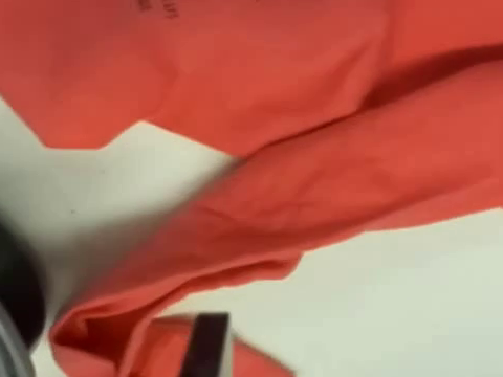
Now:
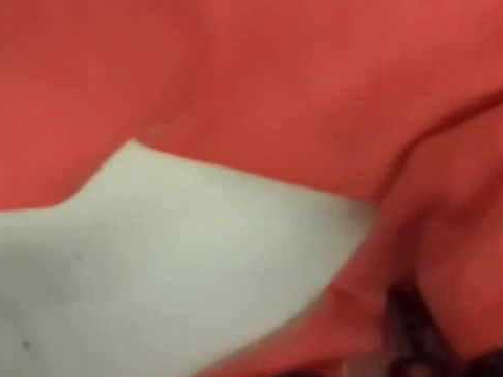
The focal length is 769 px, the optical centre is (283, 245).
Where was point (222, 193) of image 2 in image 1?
[178, 143]
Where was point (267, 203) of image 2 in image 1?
[201, 151]
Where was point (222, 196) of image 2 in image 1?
[178, 145]
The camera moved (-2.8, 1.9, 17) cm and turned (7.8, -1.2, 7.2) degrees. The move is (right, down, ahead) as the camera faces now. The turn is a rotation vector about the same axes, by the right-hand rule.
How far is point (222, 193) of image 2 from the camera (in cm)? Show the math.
In image 1: (178, 143)
Lens distortion: small
With the camera's turn undone = (178, 143) rotated by (-7.8, 1.2, -7.2) degrees = (190, 261)
Shift in y = 261 − 193 = 68 px
Pixels from centre = 261 − 245 = 16 px
Depth = (focal length × move down − pixels from centre × move ahead) / shift = (769 × 1.9 − 16 × 17) / 68 = (1461.1 − 272) / 68 = 1189.1 / 68 = 17.5 cm
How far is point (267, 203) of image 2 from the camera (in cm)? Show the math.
In image 1: (201, 151)
Lens distortion: small
With the camera's turn undone = (201, 151) rotated by (-7.8, 1.2, -7.2) degrees = (213, 266)
Shift in y = 266 − 203 = 63 px
Pixels from centre = 266 − 245 = 21 px
Depth = (focal length × move down − pixels from centre × move ahead) / shift = (769 × 1.9 − 21 × 17) / 63 = (1461.1 − 357) / 63 = 1104.1 / 63 = 17.5 cm
